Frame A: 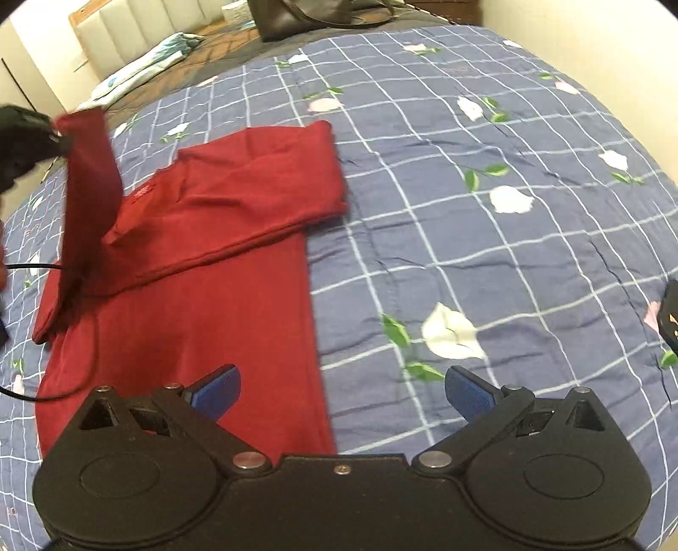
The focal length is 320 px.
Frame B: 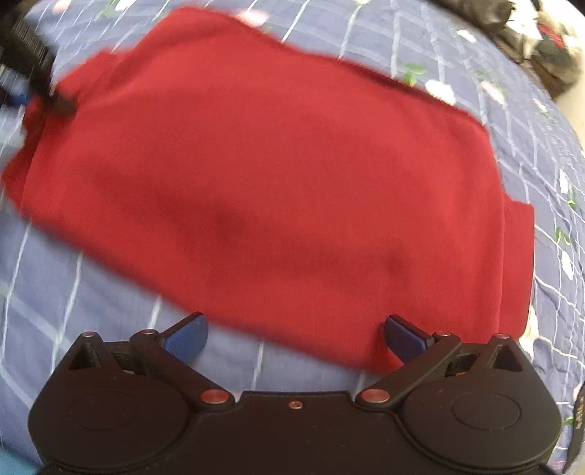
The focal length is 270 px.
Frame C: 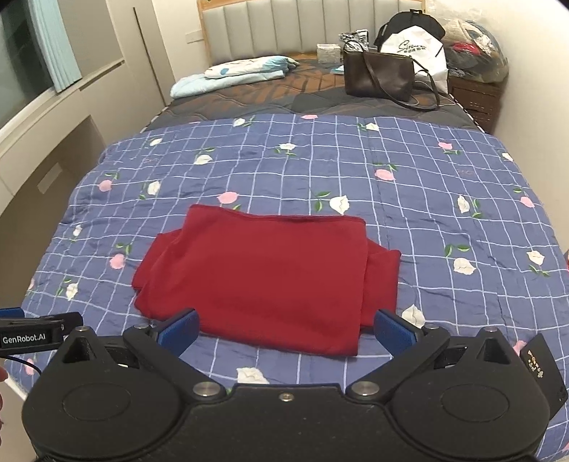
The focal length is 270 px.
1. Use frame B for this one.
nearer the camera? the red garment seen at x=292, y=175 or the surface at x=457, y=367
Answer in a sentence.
The surface at x=457, y=367 is closer.
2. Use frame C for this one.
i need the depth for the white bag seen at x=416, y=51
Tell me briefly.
Roughly 92.6 centimetres from the viewpoint.
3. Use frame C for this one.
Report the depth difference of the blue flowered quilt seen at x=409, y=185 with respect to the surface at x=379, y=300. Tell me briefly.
Roughly 18.2 centimetres farther from the camera.
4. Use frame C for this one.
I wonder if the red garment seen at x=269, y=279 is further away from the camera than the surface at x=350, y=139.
No
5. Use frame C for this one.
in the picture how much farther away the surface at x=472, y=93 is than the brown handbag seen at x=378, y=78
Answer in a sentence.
My estimate is 35.6 centimetres.
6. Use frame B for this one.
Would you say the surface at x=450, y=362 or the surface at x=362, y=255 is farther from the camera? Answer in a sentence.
It would be the surface at x=362, y=255.
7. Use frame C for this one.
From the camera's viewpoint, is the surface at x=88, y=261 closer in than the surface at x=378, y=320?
No
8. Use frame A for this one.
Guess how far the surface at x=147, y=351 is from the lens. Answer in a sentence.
It's about 25.5 centimetres away.
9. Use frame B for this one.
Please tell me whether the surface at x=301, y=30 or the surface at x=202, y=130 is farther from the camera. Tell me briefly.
Farther: the surface at x=301, y=30
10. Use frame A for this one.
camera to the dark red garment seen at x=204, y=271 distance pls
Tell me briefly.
28.1 centimetres, roughly.
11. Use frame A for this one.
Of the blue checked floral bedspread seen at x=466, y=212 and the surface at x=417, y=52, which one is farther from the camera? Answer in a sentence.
The surface at x=417, y=52 is deeper.
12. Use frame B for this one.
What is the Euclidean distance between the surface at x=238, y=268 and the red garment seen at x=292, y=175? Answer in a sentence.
It comes to 6.3 centimetres.
